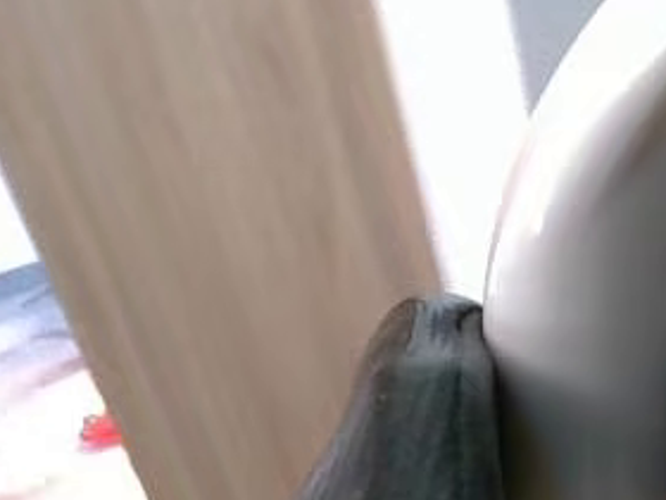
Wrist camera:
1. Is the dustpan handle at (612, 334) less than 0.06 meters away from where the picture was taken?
No
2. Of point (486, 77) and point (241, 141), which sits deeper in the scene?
Of the pair point (486, 77) and point (241, 141), the one farther out is point (241, 141).
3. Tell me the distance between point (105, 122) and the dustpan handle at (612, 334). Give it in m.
The estimated distance from the dustpan handle at (612, 334) to point (105, 122) is 1.072 meters.
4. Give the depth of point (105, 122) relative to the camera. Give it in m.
From the viewpoint of this photo, point (105, 122) is 1.105 meters away.
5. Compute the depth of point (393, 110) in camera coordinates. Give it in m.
The distance from the camera to point (393, 110) comes out to 1.128 meters.
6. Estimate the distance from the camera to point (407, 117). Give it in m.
Point (407, 117) appears at a camera distance of 1.086 meters.
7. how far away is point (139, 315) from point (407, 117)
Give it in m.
The Euclidean distance from point (407, 117) to point (139, 315) measures 0.393 meters.
